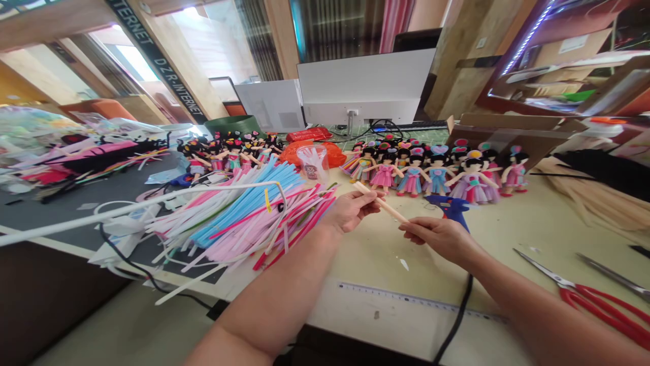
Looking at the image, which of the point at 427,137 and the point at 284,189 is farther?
the point at 427,137

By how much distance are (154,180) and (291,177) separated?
0.623 metres

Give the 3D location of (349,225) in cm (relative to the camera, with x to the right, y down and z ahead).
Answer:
(4.6, 9.9, 28.5)

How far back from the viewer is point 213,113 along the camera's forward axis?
3.145 m

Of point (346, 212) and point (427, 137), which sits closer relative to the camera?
point (346, 212)

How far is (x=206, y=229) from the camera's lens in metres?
0.301

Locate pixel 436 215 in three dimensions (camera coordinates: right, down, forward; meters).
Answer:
(0.263, 0.098, 0.374)

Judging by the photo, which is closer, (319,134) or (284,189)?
(284,189)

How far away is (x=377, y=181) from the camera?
0.446 meters

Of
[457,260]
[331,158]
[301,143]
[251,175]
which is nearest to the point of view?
[457,260]

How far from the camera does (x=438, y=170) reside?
0.402m

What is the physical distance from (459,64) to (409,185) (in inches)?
81.20

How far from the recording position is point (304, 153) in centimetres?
47.4

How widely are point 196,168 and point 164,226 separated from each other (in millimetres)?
351

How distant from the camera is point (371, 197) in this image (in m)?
0.296

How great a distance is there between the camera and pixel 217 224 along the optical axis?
30.6 cm

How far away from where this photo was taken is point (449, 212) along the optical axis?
0.319 m

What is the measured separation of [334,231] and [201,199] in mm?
348

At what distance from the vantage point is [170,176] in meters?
0.658

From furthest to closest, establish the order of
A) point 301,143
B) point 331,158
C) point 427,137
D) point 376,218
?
point 427,137 → point 301,143 → point 331,158 → point 376,218

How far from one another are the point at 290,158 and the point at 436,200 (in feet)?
1.483

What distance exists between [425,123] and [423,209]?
30.61 inches

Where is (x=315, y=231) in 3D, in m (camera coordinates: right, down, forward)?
(-0.014, 0.106, 0.268)
